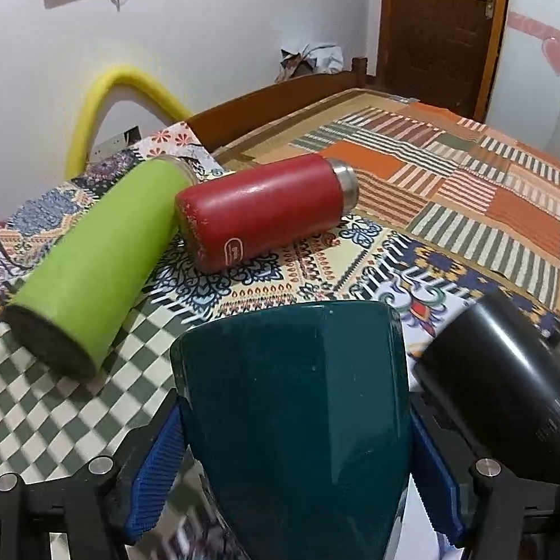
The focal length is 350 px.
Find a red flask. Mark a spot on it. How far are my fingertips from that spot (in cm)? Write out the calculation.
Where the fingertips would meet: pixel (294, 406), depth ≈ 12.9 cm
Red flask: pixel (252, 211), depth ≈ 21.2 cm
Forward = object depth − fingertip depth = 21.2 − 12.9 = 8.3 cm
Right of the fingertips ≈ -2.5 cm
Down from the fingertips ≈ -9.8 cm
Distance = √(forward² + right² + down²) = √(8.3² + (-2.5)² + (-9.8)²) = 13.1 cm
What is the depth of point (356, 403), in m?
0.083
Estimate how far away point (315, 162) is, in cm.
23.0
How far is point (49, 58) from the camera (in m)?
0.673
